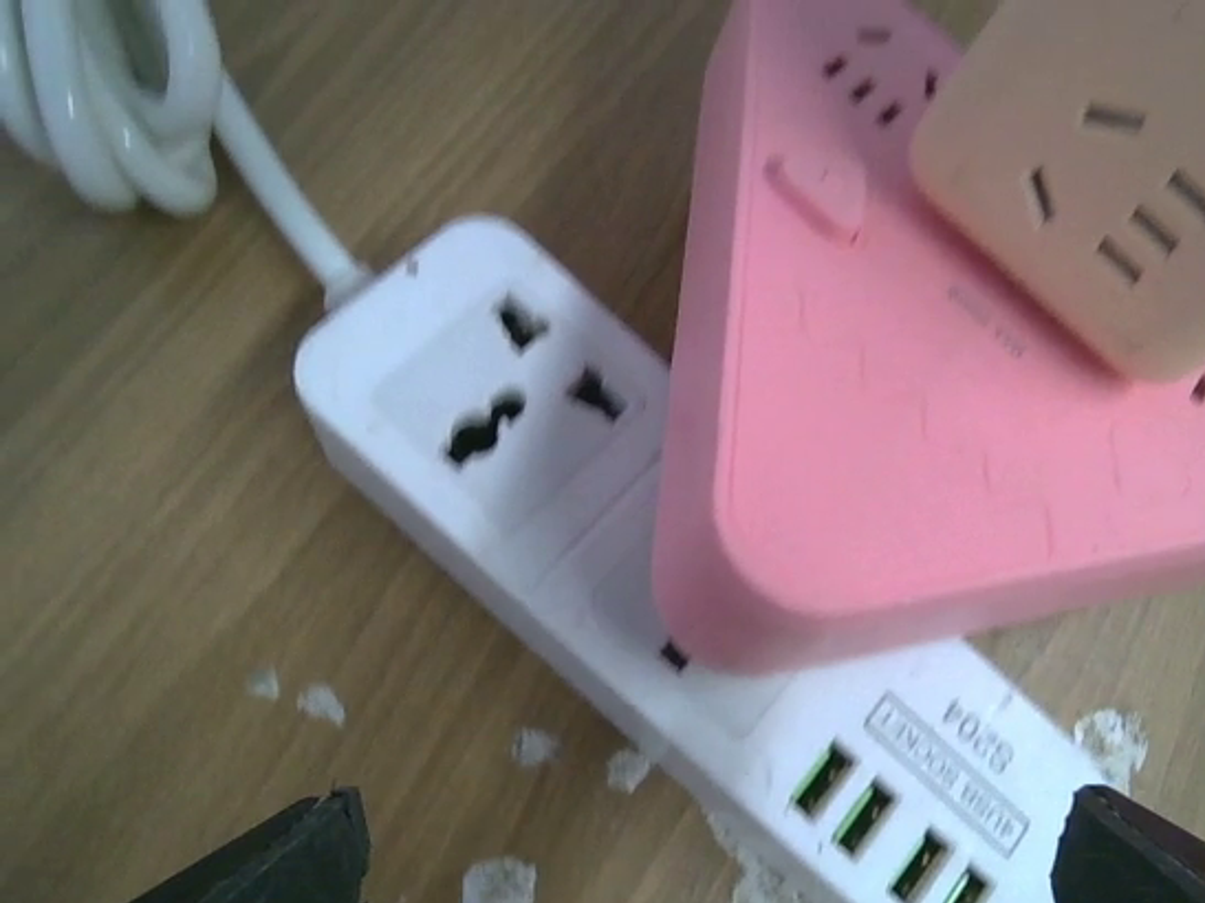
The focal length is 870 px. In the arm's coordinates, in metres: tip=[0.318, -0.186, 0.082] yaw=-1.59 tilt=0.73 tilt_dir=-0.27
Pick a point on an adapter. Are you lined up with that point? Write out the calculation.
Adapter: pixel (1173, 170)
Going straight down, the gripper lands at: (627, 816)
Error right in the image ≈ 0.057 m
Error up in the image ≈ 0.081 m
Image right, in the arm's axes = (cos(yaw), sin(yaw)) = (cos(-1.59), sin(-1.59)) = (-0.019, -1.000)
Image up, in the arm's axes = (-sin(yaw), cos(yaw)) = (1.000, -0.019)
Move = error right × image right + error up × image up = 0.057 × (-0.019, -1.000) + 0.081 × (1.000, -0.019) = (0.080, -0.059) m
New position = tip + move = (0.318, -0.186) + (0.080, -0.059) = (0.398, -0.245) m
Distance to move = √(0.080² + (-0.059)²) = 0.099 m
Lined up (within 0.02 m)? 0.099 ≥ 0.02, so no
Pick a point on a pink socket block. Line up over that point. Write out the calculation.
Pink socket block: pixel (904, 463)
Going straight down, the gripper lands at: (627, 816)
Error right in the image ≈ 0.030 m
Error up in the image ≈ 0.050 m
Image right, in the arm's axes = (cos(yaw), sin(yaw)) = (cos(-1.59), sin(-1.59)) = (-0.019, -1.000)
Image up, in the arm's axes = (-sin(yaw), cos(yaw)) = (1.000, -0.019)
Move = error right × image right + error up × image up = 0.030 × (-0.019, -1.000) + 0.050 × (1.000, -0.019) = (0.049, -0.031) m
New position = tip + move = (0.318, -0.186) + (0.049, -0.031) = (0.367, -0.217) m
Distance to move = √(0.049² + (-0.031)²) = 0.058 m
Already lined up (within 0.02 m)? 0.058 ≥ 0.02, so no
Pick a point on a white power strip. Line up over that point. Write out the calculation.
White power strip: pixel (472, 390)
Going straight down, the gripper lands at: (627, 816)
Error right in the image ≈ -0.030 m
Error up in the image ≈ 0.070 m
Image right, in the arm's axes = (cos(yaw), sin(yaw)) = (cos(-1.59), sin(-1.59)) = (-0.019, -1.000)
Image up, in the arm's axes = (-sin(yaw), cos(yaw)) = (1.000, -0.019)
Move = error right × image right + error up × image up = -0.030 × (-0.019, -1.000) + 0.070 × (1.000, -0.019) = (0.071, 0.029) m
New position = tip + move = (0.318, -0.186) + (0.071, 0.029) = (0.389, -0.157) m
Distance to move = √(0.071² + 0.029²) = 0.077 m
Already lined up (within 0.02 m)? 0.077 ≥ 0.02, so no
